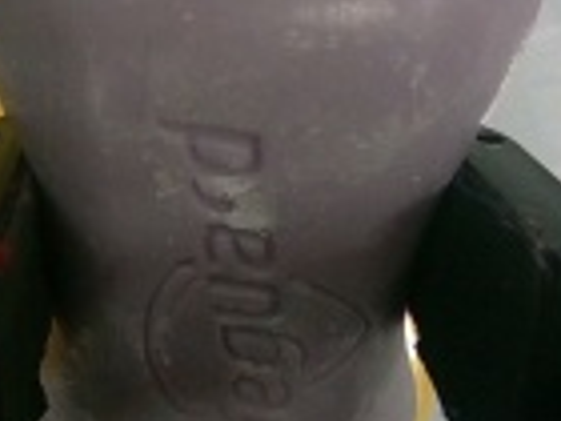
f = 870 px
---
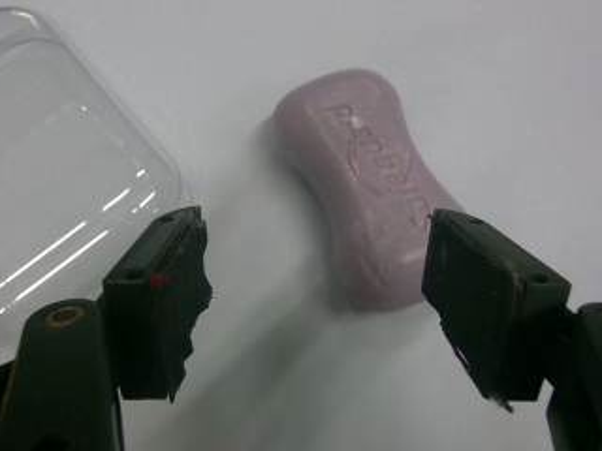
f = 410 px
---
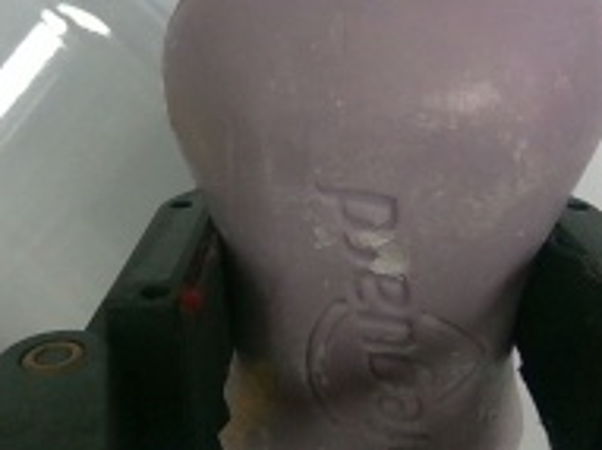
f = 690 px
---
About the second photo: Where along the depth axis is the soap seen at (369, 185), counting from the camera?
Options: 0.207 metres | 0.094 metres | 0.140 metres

0.140 metres

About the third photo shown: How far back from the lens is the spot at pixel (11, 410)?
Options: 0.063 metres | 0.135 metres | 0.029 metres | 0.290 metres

0.063 metres

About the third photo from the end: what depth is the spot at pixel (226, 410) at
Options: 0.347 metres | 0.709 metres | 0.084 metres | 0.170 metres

0.084 metres

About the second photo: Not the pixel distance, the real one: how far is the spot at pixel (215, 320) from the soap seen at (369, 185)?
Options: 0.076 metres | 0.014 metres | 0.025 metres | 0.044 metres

0.076 metres

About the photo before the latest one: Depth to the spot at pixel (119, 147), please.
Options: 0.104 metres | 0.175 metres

0.175 metres

